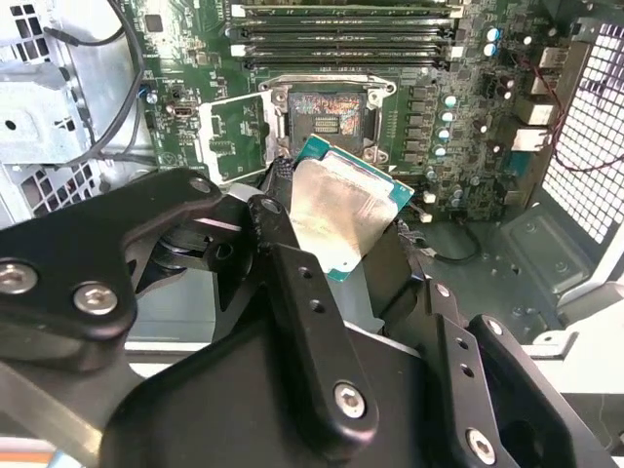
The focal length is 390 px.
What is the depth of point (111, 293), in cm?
6.2
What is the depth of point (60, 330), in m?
0.054
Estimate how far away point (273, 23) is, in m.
0.262
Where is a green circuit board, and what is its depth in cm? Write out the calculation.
Pixel: (388, 80)
Edge pixels: (146, 110), (513, 110)
Span in the image = 513 − 146 = 367 px
True span ≈ 28.4 cm
Depth = focal length × true span ÷ span in the image = 390 × 28.4 ÷ 367 = 30.2 cm
